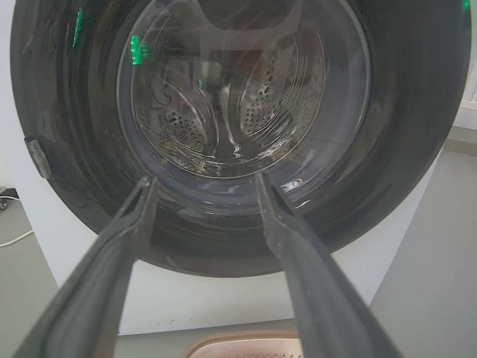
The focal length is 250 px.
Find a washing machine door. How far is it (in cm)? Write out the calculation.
Position in the image: (399, 116)
Opposite edges: (23, 133), (448, 133)
Span in the image = 448 - 23 = 425 px
Actual span ≈ 49.0 cm
Depth = focal length × actual span / span in the image = 250 × 49.0 / 425 = 28.8 cm
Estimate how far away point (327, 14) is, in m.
0.281
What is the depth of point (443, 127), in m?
0.290
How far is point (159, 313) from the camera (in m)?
0.472
